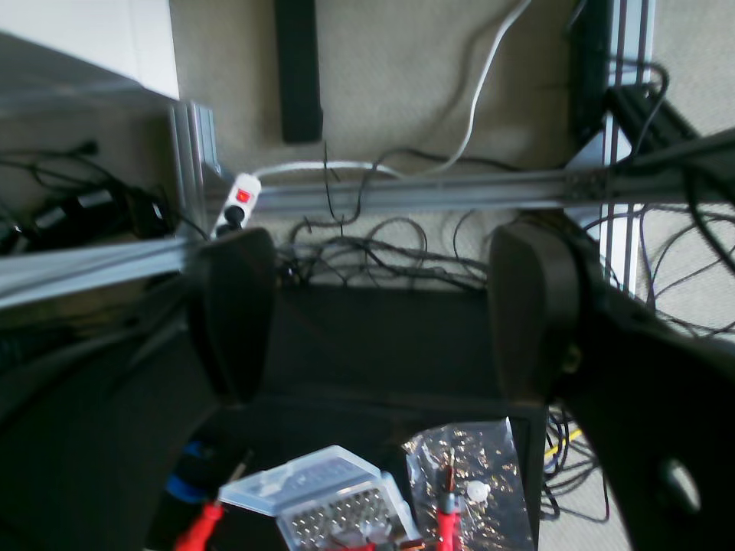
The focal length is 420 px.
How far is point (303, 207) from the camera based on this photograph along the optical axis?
766 millimetres

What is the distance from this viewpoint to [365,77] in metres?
0.713

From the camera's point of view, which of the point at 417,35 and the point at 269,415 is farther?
the point at 417,35

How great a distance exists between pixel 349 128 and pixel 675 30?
1.766ft

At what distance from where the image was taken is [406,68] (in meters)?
0.687

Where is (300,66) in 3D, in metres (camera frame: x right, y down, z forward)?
(-0.114, -0.360, 0.726)

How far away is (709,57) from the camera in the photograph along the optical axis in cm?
60.6

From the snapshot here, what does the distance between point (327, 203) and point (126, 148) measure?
1.142 feet

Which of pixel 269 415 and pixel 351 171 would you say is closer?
pixel 269 415

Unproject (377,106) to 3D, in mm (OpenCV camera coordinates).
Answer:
(19, -292, 722)

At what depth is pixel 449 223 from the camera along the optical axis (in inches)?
28.71

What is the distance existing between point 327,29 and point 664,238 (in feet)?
2.284

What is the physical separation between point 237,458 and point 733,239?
0.798 m

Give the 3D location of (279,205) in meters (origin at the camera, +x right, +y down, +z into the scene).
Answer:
(-0.162, -0.129, 0.783)

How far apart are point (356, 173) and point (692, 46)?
567mm

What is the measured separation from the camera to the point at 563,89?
24.37 inches

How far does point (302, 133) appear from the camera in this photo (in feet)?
2.461

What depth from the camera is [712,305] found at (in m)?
0.704

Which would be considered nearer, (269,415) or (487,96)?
(269,415)

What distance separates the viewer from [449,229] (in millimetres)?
730

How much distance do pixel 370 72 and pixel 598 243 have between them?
1.611 ft
